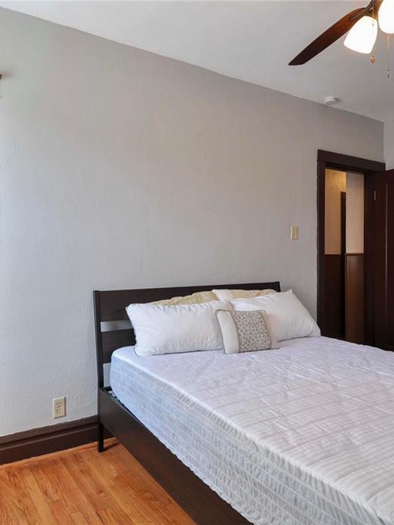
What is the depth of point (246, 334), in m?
2.27
